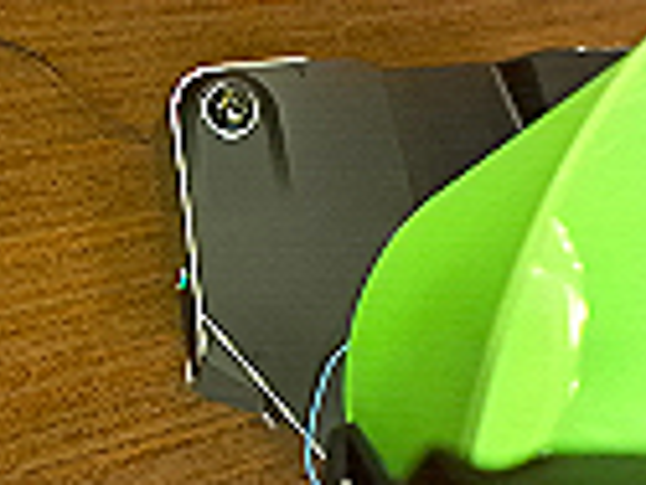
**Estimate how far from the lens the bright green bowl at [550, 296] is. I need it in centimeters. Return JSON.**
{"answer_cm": 18.6}

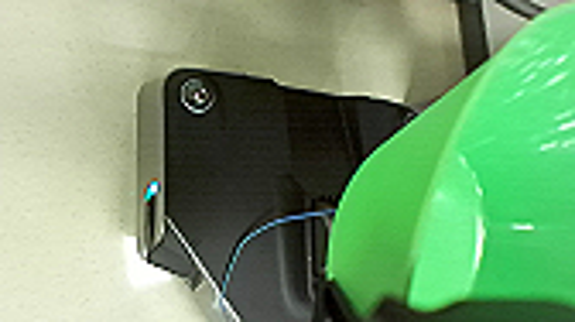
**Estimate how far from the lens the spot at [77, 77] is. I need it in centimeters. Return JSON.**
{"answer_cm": 70.2}

